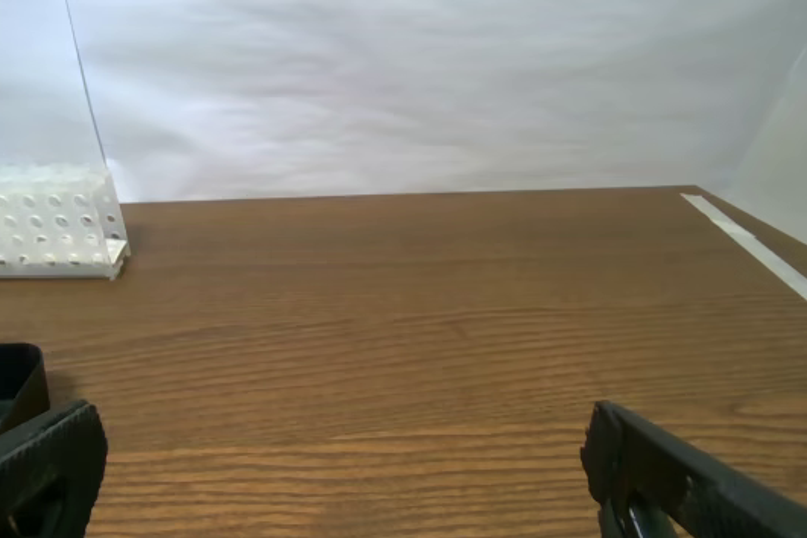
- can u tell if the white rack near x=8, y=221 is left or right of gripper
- left
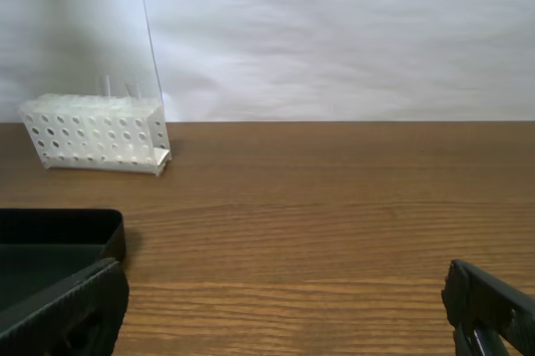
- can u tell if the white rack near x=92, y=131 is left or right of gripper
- left
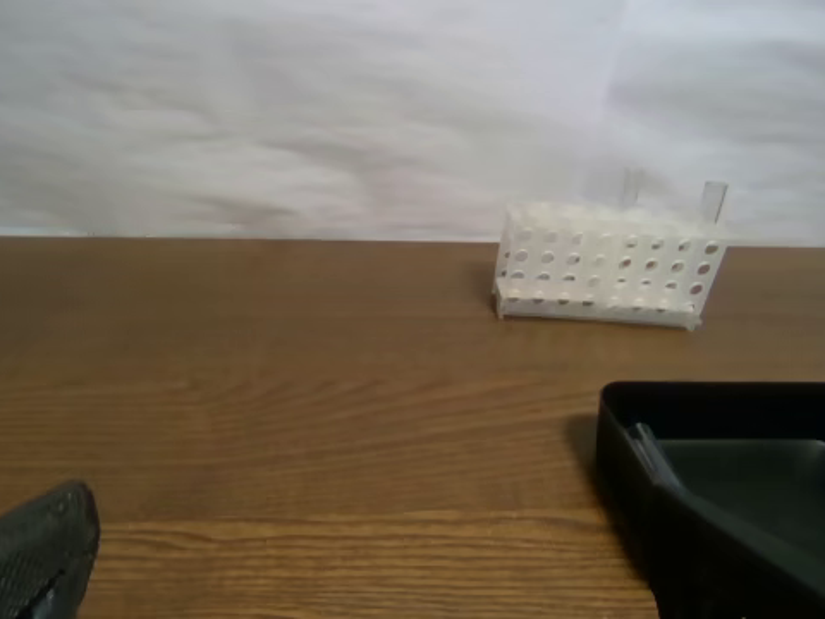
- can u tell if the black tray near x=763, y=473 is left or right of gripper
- right
